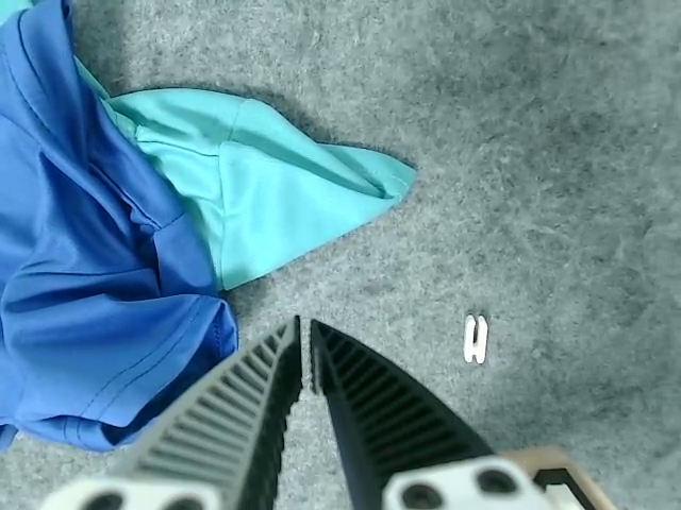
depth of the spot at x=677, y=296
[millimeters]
224 millimeters
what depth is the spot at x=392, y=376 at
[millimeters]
103 millimeters
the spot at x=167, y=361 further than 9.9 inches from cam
no
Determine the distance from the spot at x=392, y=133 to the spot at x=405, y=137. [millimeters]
7 millimeters
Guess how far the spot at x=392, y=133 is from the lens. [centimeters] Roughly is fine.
22 centimeters
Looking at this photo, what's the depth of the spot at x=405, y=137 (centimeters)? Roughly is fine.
22 centimeters
